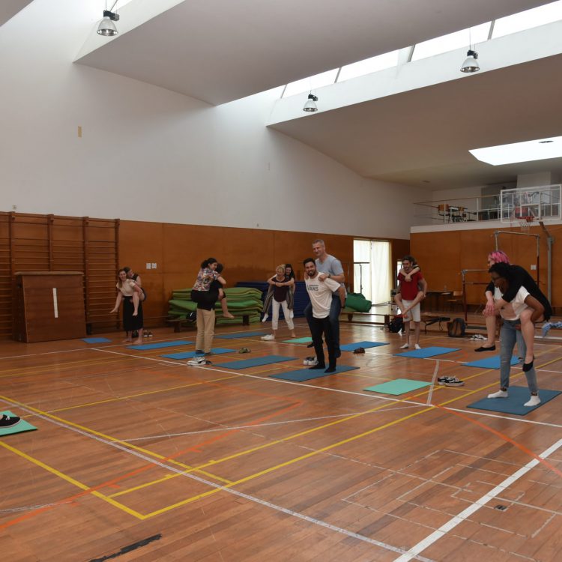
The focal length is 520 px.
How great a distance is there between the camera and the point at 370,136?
15.3 metres

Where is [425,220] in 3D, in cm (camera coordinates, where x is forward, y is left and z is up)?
(2162, -599, 251)

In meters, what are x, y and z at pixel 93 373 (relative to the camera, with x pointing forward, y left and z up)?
(6.85, 2.47, -1.22)

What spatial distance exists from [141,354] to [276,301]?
2735 mm

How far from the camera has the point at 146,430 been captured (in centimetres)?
432

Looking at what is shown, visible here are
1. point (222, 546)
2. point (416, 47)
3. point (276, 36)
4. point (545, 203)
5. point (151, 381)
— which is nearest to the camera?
point (222, 546)

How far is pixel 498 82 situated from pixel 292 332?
7.28 m

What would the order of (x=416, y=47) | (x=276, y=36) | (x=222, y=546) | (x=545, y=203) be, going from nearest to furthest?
(x=222, y=546), (x=276, y=36), (x=416, y=47), (x=545, y=203)

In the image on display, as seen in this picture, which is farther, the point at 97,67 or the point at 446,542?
the point at 97,67

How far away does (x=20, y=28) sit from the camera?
1012cm

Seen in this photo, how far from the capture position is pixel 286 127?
15.2 meters

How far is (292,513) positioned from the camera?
2.77 m

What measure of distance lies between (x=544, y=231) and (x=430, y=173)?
181 inches

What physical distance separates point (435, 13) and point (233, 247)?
7.59 m

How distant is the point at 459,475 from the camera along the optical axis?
128 inches

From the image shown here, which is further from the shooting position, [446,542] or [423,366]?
[423,366]

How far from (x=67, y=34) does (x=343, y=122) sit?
7.32m

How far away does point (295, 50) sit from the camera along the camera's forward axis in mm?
10367

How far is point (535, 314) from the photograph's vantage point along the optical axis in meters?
4.56

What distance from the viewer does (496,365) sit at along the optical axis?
7008 mm

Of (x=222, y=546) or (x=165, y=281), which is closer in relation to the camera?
(x=222, y=546)

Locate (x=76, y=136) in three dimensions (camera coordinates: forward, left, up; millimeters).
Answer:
(11008, 4334, 3066)

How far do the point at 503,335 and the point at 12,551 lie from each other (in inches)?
167
